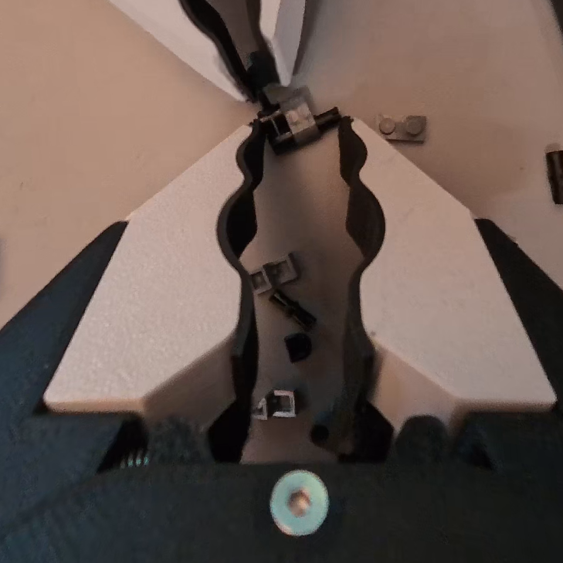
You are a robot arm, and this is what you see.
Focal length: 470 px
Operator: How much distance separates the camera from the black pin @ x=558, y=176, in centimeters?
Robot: 13.3
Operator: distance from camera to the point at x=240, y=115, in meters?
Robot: 0.150
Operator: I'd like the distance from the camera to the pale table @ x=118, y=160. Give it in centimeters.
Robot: 15.9
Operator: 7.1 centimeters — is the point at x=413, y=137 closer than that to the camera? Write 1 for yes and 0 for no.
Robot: 0
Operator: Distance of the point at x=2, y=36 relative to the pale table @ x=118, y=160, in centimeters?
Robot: 6.4
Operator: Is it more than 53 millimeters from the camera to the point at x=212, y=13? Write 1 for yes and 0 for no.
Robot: 1
